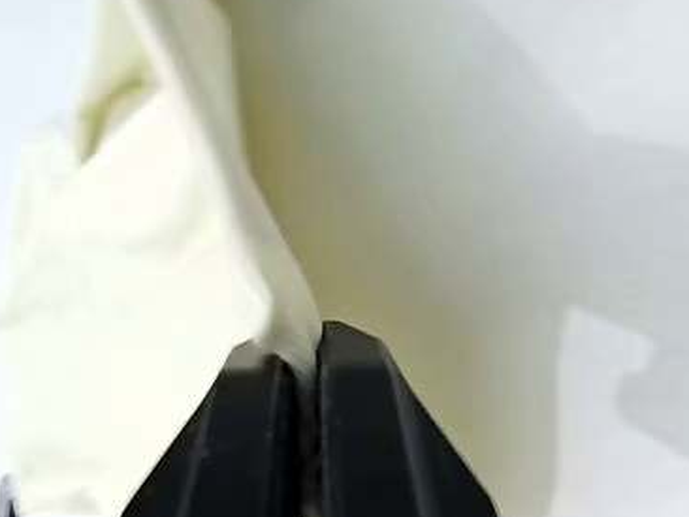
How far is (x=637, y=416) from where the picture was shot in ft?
0.381

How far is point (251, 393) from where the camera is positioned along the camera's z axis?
72 mm

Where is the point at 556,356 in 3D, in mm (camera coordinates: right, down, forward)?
(49, 23, 129)

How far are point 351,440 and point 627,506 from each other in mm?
86

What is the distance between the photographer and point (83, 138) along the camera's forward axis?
0.271 meters

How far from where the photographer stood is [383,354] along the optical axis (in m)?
0.077

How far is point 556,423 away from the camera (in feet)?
0.418

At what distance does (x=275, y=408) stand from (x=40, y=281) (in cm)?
27.2

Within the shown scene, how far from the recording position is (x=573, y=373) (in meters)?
0.126

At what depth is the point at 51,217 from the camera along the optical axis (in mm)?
292

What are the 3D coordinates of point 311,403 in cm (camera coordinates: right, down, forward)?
(-0.5, 2.0, 7.7)

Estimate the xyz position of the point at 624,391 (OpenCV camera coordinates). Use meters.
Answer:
(0.060, 0.028, 0.118)

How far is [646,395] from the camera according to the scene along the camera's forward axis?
4.53 inches

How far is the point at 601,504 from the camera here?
11.9 cm

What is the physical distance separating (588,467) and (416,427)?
77 millimetres
